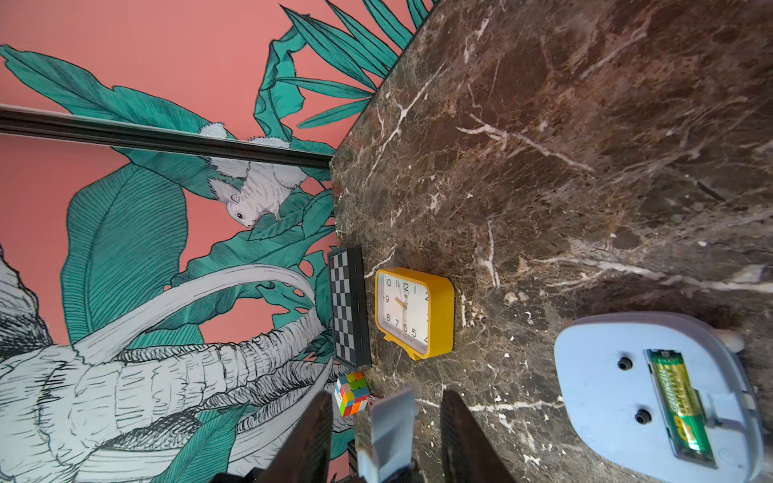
jaw tip to the yellow clock distance: 302 mm.
planar TCP move to the green battery: 172 mm right, 58 mm down.
range to the green battery: 157 mm.
